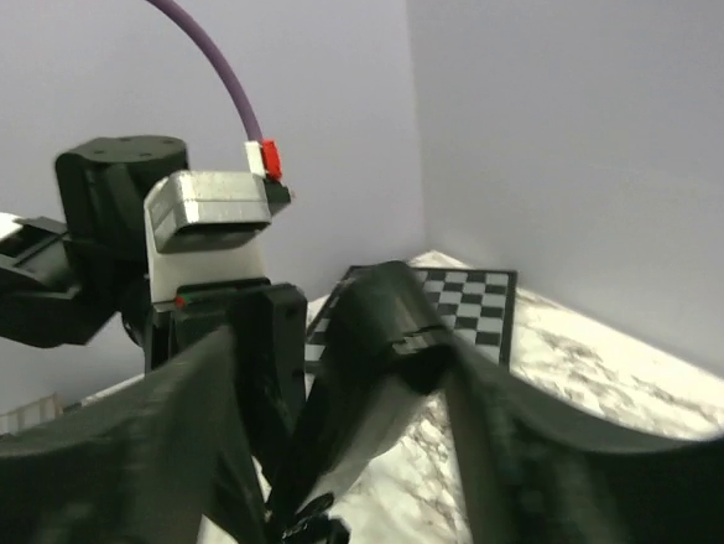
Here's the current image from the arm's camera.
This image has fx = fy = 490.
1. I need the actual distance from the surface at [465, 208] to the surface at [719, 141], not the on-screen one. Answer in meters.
0.439 m
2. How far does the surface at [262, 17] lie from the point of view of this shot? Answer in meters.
0.733 m
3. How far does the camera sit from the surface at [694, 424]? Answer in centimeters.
55.6 cm
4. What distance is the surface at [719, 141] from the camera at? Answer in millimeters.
539 mm
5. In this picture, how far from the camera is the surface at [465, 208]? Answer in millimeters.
930 mm
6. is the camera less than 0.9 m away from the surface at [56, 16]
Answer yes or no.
yes
